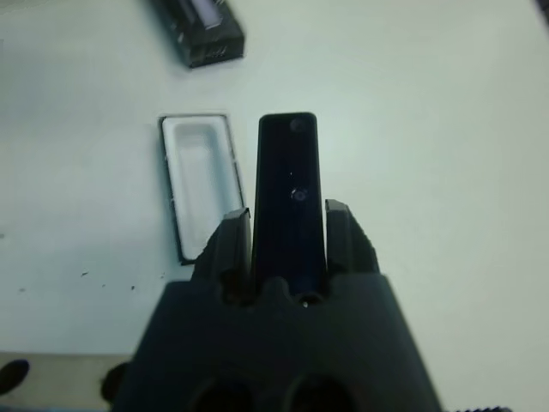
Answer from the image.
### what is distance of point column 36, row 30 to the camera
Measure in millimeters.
195 millimeters

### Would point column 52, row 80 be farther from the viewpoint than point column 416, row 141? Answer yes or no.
No

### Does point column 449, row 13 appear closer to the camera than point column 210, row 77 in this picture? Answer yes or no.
No

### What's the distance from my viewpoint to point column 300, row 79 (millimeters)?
252 millimeters

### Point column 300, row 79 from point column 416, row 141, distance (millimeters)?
139 millimeters

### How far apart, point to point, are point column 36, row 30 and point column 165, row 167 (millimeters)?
158 millimeters

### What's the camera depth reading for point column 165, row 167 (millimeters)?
201 millimeters

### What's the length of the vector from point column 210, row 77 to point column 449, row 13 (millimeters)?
351 millimeters

